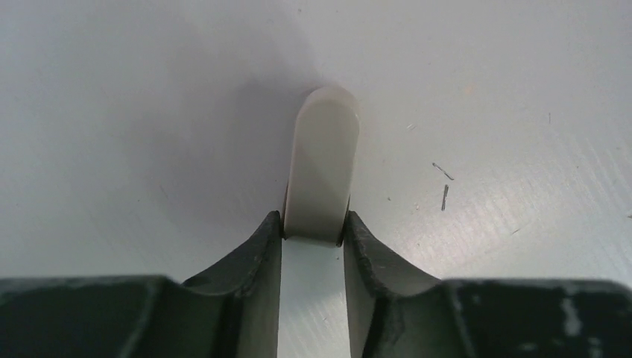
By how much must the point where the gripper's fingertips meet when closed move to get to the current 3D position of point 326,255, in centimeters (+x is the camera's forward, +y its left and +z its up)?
(0.6, -0.6, -1.8)

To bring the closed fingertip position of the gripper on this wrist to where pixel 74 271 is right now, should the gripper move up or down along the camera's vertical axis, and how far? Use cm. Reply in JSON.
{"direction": "down", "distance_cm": 2.7}

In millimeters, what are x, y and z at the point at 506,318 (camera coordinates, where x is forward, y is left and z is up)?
(32, -19, -14)

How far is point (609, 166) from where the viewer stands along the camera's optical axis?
0.151 m

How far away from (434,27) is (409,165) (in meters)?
0.064

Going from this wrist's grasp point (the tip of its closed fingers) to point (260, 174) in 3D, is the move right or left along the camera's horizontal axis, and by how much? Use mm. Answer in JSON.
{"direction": "left", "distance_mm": 25}

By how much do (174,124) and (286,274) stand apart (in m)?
0.089

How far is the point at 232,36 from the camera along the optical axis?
0.476ft

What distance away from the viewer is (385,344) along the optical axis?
61 mm

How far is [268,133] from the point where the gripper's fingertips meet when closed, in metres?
0.045

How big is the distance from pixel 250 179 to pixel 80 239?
0.291 ft

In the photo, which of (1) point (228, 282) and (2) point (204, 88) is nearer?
(1) point (228, 282)

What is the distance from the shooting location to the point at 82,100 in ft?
0.485

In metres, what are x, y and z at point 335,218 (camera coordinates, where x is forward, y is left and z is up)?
(0.124, -0.006, -0.014)

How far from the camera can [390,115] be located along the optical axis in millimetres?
149

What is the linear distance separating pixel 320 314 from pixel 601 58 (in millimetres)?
178

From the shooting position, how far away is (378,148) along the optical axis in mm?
150

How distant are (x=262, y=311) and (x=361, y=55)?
117 mm

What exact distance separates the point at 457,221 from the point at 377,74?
7.9 cm

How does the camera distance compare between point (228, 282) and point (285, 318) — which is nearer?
point (228, 282)

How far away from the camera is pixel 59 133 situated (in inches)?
5.88

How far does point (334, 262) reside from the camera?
15.6cm

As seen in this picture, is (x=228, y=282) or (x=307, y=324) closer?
(x=228, y=282)

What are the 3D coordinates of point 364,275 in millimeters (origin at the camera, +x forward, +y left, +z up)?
(79, -11, -23)

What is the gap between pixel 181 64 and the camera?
146 millimetres
